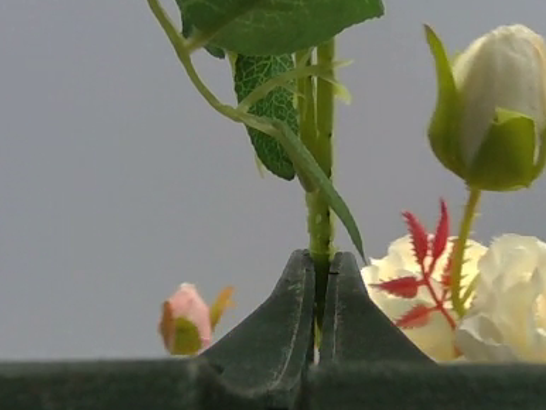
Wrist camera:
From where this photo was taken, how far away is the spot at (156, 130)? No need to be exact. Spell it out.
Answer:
Sixty-five centimetres
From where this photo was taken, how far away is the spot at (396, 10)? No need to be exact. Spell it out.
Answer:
Sixty-one centimetres
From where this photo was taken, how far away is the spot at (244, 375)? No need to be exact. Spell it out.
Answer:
Seven centimetres
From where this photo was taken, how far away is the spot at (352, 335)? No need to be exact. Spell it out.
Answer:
Nine centimetres
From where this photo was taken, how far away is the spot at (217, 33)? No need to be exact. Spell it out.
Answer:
Ten centimetres
